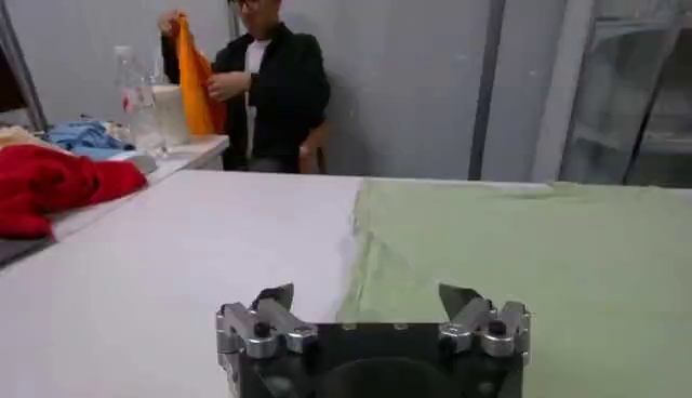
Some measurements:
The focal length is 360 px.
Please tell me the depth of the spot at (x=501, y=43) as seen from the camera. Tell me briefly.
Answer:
1.670 metres.
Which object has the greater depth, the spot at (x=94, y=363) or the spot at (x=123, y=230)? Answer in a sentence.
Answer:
The spot at (x=123, y=230) is farther.
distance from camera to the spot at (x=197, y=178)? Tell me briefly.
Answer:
Around 0.663 metres.
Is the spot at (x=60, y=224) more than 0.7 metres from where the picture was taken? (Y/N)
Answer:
N
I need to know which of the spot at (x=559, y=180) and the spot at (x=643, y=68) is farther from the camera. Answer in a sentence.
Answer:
That's the spot at (x=559, y=180).
